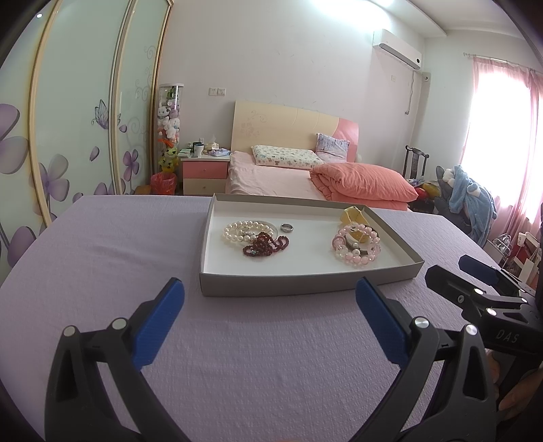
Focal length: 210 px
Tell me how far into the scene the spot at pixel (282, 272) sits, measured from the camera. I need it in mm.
265 millimeters
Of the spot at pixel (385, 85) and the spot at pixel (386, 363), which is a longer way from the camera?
the spot at pixel (385, 85)
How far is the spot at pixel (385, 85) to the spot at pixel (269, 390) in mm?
3150 millimeters
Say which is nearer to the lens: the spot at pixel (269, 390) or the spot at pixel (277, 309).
the spot at pixel (269, 390)
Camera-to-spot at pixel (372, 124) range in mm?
2302 millimeters
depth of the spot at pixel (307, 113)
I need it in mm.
2053 millimeters
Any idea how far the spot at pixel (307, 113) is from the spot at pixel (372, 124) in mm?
978 millimeters
